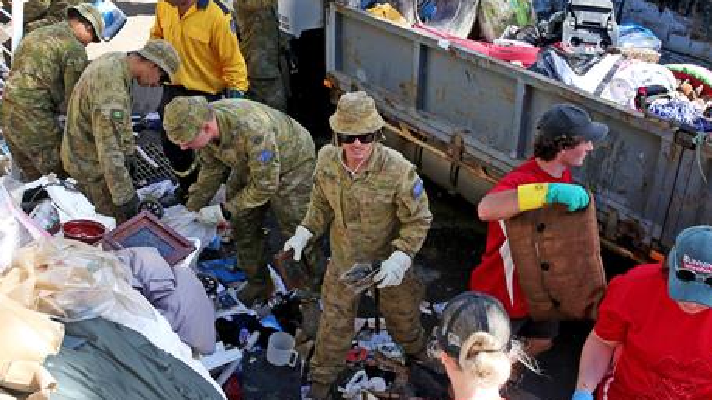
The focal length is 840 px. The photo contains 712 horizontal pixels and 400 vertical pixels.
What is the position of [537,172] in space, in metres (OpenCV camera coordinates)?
(0.77, -0.12, 3.58)

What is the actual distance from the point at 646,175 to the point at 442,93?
1598mm

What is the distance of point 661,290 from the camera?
9.25 feet

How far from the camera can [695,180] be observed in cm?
384

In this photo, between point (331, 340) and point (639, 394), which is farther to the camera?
point (331, 340)

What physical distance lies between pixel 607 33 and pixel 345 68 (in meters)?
1.92

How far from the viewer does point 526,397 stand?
3334mm

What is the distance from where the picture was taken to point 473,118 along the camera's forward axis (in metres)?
5.14

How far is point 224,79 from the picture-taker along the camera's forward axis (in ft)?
19.6

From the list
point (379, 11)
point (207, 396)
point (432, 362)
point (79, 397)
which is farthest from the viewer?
point (379, 11)

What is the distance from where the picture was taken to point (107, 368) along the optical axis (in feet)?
9.16

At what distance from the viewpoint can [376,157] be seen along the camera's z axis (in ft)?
12.8

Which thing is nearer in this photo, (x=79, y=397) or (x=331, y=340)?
(x=79, y=397)

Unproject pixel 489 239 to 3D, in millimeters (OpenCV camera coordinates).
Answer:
(605, 180, 3812)

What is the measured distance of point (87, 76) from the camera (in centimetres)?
497

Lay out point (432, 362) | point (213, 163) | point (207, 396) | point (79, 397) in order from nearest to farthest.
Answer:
point (79, 397) → point (207, 396) → point (432, 362) → point (213, 163)

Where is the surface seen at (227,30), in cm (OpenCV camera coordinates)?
(-88, -116, 580)

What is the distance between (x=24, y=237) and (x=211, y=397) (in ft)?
3.45

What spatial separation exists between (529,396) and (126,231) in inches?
85.6

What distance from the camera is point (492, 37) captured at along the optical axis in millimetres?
6844

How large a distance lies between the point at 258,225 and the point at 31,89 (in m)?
1.76

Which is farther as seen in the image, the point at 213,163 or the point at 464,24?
the point at 464,24

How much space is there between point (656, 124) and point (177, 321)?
2395mm
